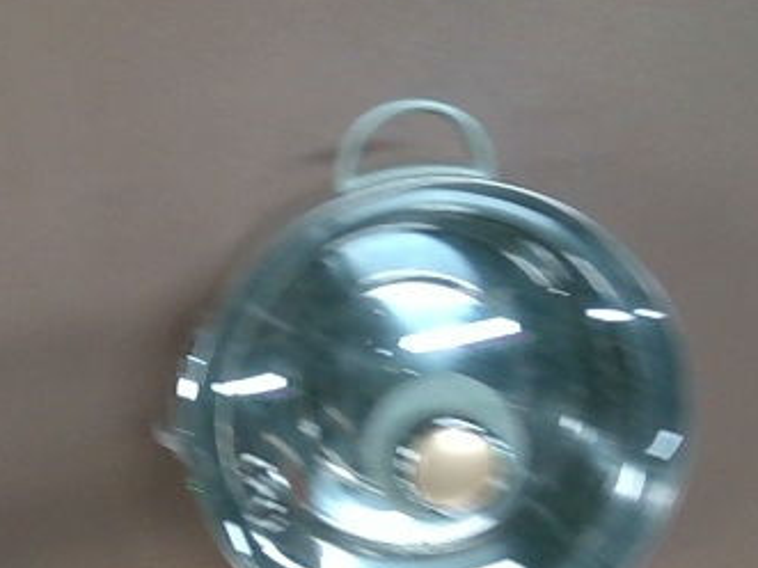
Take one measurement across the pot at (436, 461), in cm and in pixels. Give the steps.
Real size ≈ 24.9 cm
Edges: (249, 269), (639, 565)
Size in the image = √((639 - 249)² + (565 - 269)²) = 490 px
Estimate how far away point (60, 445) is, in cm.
56.5
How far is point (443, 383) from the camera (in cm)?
40.0
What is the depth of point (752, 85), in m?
0.511
